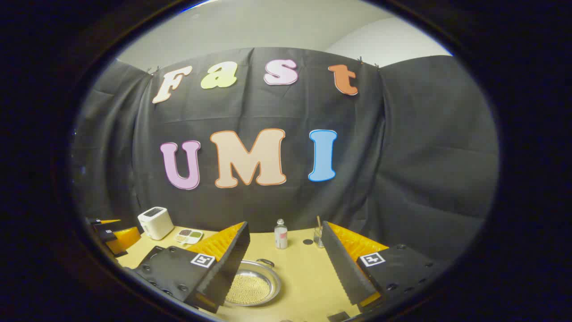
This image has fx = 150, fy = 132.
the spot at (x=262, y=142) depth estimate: 67.0 centimeters
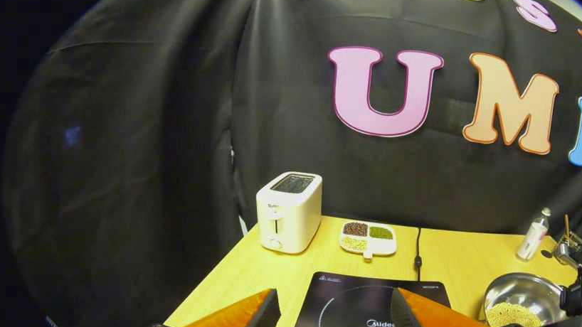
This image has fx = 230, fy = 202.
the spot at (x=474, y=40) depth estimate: 41.0 centimeters
